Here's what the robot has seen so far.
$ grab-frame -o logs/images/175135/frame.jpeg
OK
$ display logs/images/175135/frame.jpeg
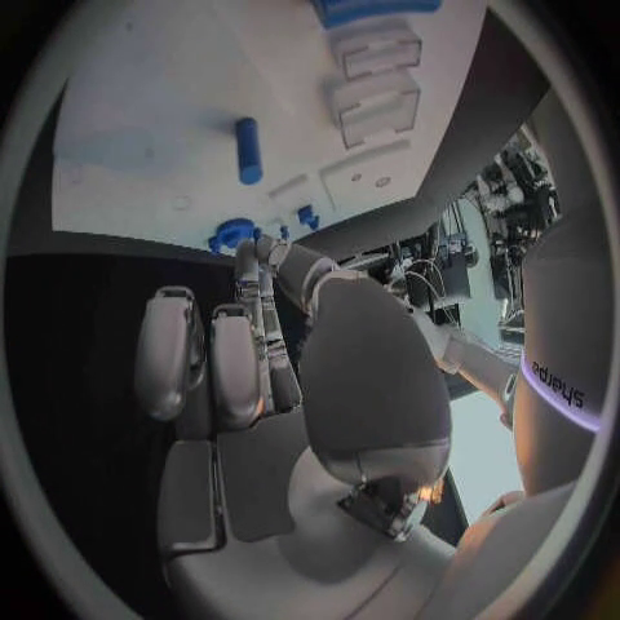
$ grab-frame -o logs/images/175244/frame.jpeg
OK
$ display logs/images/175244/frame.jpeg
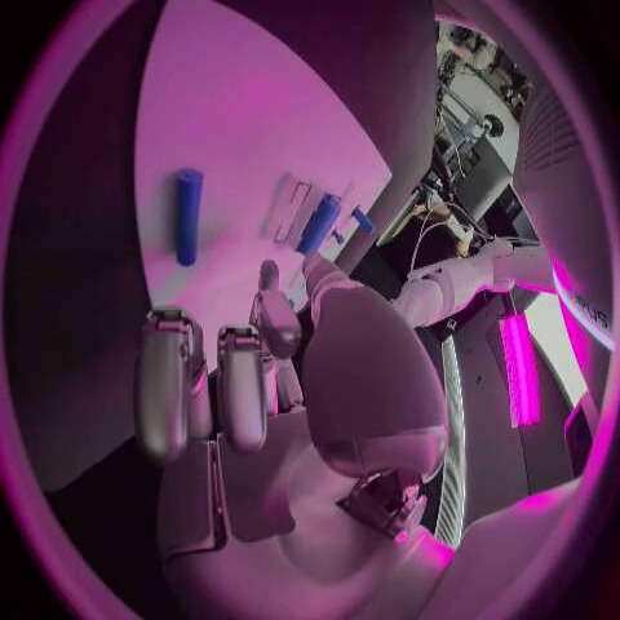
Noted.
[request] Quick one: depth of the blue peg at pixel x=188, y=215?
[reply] 77 millimetres.
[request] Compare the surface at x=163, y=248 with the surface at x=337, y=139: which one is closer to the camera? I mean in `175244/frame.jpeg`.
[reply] The surface at x=163, y=248.
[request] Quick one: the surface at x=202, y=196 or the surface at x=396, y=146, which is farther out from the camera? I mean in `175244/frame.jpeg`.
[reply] The surface at x=396, y=146.
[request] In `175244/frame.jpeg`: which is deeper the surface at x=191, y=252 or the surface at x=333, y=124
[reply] The surface at x=333, y=124.
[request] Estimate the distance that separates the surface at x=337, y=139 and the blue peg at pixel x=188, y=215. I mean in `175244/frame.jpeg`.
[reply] 144 millimetres.
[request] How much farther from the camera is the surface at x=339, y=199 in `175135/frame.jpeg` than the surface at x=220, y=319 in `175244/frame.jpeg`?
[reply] 44 millimetres.
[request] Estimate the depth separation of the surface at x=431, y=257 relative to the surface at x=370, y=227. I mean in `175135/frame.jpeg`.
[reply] 235 millimetres.
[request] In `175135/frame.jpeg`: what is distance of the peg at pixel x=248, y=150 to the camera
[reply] 92 millimetres.
